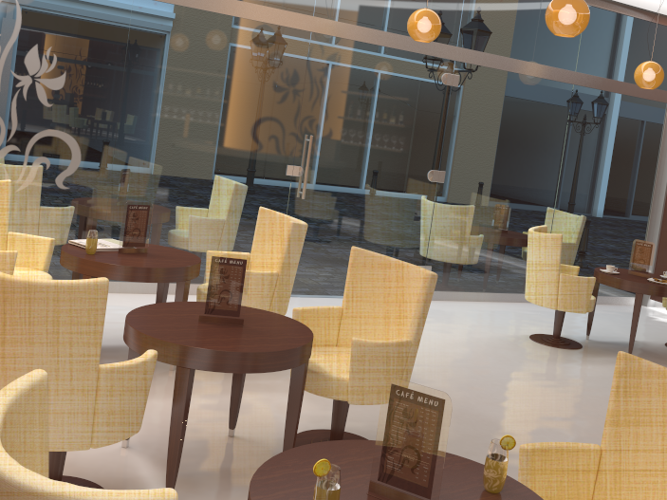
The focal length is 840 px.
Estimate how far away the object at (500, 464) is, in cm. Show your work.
Edges: (507, 434), (490, 492)
Real span ~ 17.8 cm
Span in pixels = sqrt((507 - 490)**2 + (492 - 434)**2) = 60 px
Distance = focal length * real span / span in pixels = 840 * 17.8 / 60 = 249.2 cm
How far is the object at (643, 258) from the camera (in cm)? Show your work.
Edges: (641, 239), (641, 272)
Real span ~ 30.6 cm
Span in pixels = 272 - 239 = 33 px
Distance = focal length * real span / span in pixels = 840 * 30.6 / 33 = 778.9 cm
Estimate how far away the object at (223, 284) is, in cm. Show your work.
Edges: (227, 253), (222, 323)
Real span ~ 32.9 cm
Span in pixels = sqrt((227 - 222)**2 + (323 - 253)**2) = 70 px
Distance = focal length * real span / span in pixels = 840 * 32.9 / 70 = 394.8 cm
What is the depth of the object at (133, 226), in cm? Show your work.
Edges: (138, 204), (132, 253)
Real span ~ 32.4 cm
Span in pixels = sqrt((138 - 132)**2 + (253 - 204)**2) = 49 px
Distance = focal length * real span / span in pixels = 840 * 32.4 / 49 = 555.4 cm
